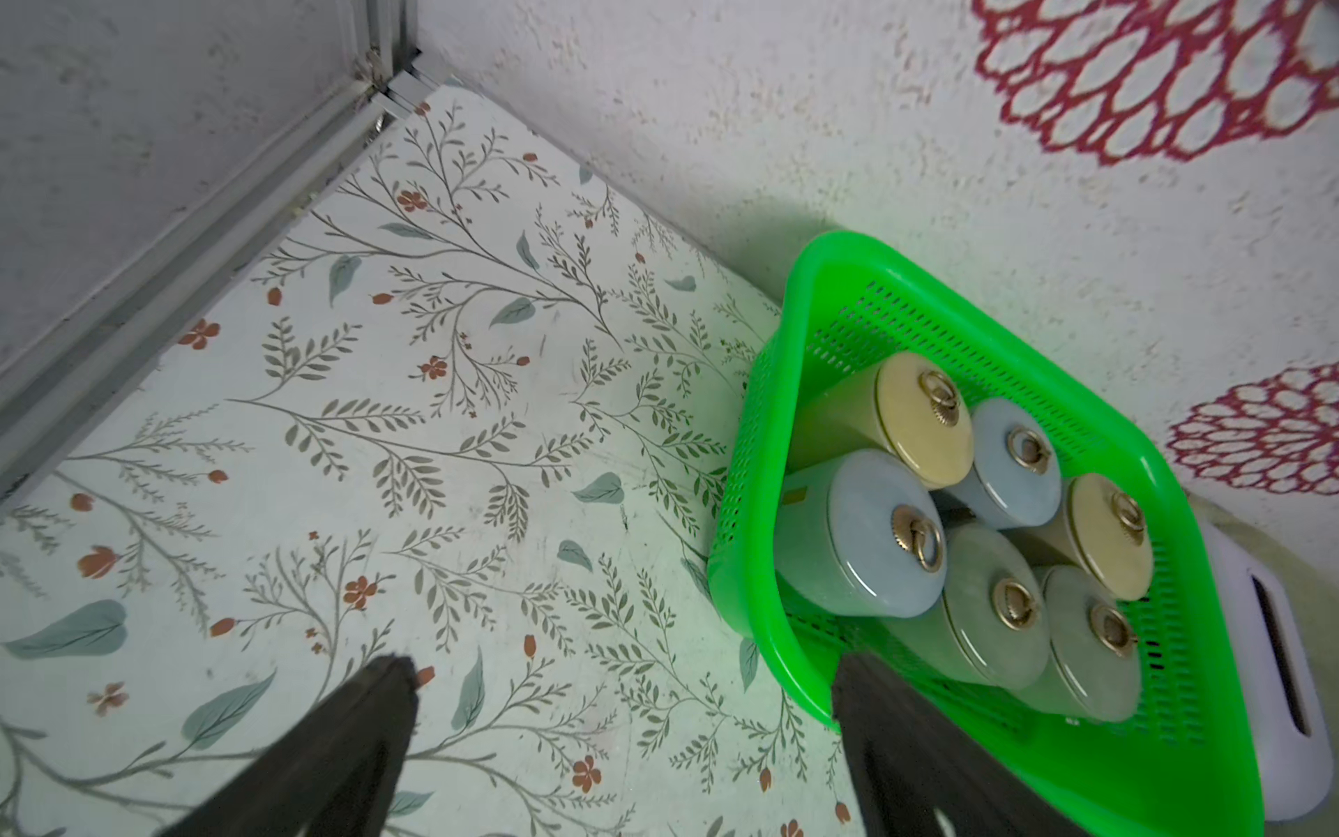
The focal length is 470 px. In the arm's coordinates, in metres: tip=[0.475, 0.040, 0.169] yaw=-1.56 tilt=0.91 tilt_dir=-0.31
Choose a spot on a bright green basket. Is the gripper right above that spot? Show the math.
Bright green basket: pixel (1155, 774)
Going straight down, the gripper lands at: (514, 642)
Offset right in the picture: about 0.386 m
Offset up in the picture: about -0.074 m
Picture right, in the arm's axes = (cos(yaw), sin(yaw)) = (cos(-1.56), sin(-1.56)) = (0.011, -1.000)
Picture up, in the arm's axes = (-sin(yaw), cos(yaw)) = (1.000, 0.011)
Move = offset right * picture right + offset up * picture up = 0.386 * (0.011, -1.000) + (-0.074) * (1.000, 0.011) = (-0.070, -0.387) m
Target = tip + move = (0.475, 0.040) + (-0.070, -0.387) = (0.405, -0.347) m
Length of the move = sqrt((-0.070)^2 + (-0.387)^2) = 0.393 m
Lined up (within 0.02 m)? 0.393 >= 0.02, so no
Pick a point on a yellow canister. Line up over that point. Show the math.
Yellow canister: pixel (1095, 536)
Going straight down, the gripper lands at: (514, 642)
Offset right in the picture: about 0.338 m
Offset up in the picture: about 0.053 m
Picture right, in the arm's axes = (cos(yaw), sin(yaw)) = (cos(-1.56), sin(-1.56)) = (0.011, -1.000)
Picture up, in the arm's axes = (-sin(yaw), cos(yaw)) = (1.000, 0.011)
Move = offset right * picture right + offset up * picture up = 0.338 * (0.011, -1.000) + 0.053 * (1.000, 0.011) = (0.057, -0.337) m
Target = tip + move = (0.475, 0.040) + (0.057, -0.337) = (0.532, -0.297) m
Length of the move = sqrt(0.057^2 + (-0.337)^2) = 0.342 m
Lined up already (within 0.02 m)? 0.342 >= 0.02, so no
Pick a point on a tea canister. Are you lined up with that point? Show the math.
Tea canister: pixel (858, 545)
Going straight down, the gripper lands at: (514, 642)
Offset right in the picture: about 0.140 m
Offset up in the picture: about 0.039 m
Picture right, in the arm's axes = (cos(yaw), sin(yaw)) = (cos(-1.56), sin(-1.56)) = (0.011, -1.000)
Picture up, in the arm's axes = (-sin(yaw), cos(yaw)) = (1.000, 0.011)
Move = offset right * picture right + offset up * picture up = 0.140 * (0.011, -1.000) + 0.039 * (1.000, 0.011) = (0.041, -0.140) m
Target = tip + move = (0.475, 0.040) + (0.041, -0.140) = (0.516, -0.100) m
Length of the move = sqrt(0.041^2 + (-0.140)^2) = 0.146 m
Lined up (within 0.02 m)? 0.146 >= 0.02, so no
